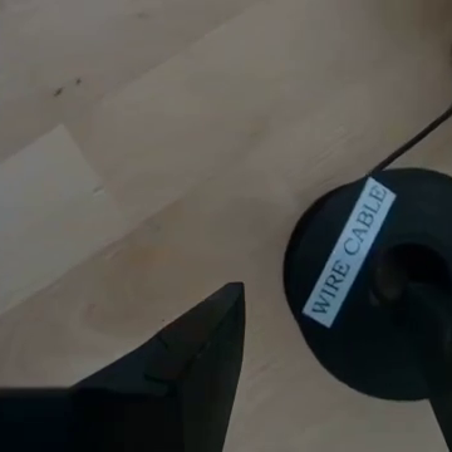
- Along the direction of approach, how far does the round black spool lie ahead of the tips?
- 1.8 centimetres along the approach axis.
- What lateral and vertical jog brings the TCP onto the line toward the round black spool?
- You'd go 3.6 centimetres to the right and 1.3 centimetres up.
